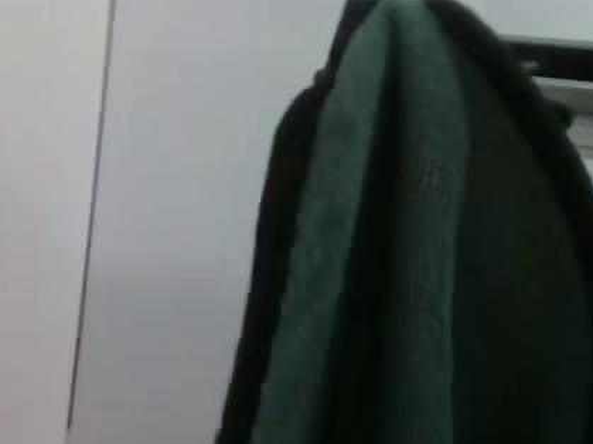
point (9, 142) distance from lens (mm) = 707
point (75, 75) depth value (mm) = 782
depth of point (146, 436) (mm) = 766
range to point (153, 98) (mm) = 813
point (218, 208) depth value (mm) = 795
